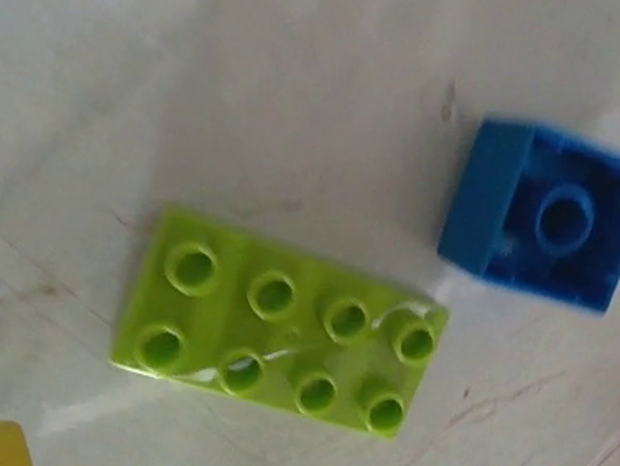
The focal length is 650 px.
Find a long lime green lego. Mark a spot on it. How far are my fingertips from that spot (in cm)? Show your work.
Where the fingertips would meet: pixel (326, 454), depth ~ 9.3 cm
Long lime green lego: pixel (234, 313), depth ~ 12.3 cm
Forward = object depth - fingertip depth = 12.3 - 9.3 = 3.0 cm
Right of the fingertips ~ -1.7 cm
Down from the fingertips ~ -1.5 cm
Straight-line distance = sqrt(forward**2 + right**2 + down**2) = sqrt(3.0**2 + (-1.7)**2 + (-1.5)**2) = 3.8 cm
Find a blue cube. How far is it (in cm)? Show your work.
Pixel: (548, 208)
Opposite edges: (519, 288), (574, 136)
Size in the image = sqrt((574 - 519)**2 + (288 - 136)**2) = 162 px
True size ~ 3.1 cm
Distance = focal length * true size / size in the image = 650 * 3.1 / 162 = 12.4 cm
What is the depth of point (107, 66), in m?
0.119
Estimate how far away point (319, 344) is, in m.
0.129
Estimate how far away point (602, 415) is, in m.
0.166
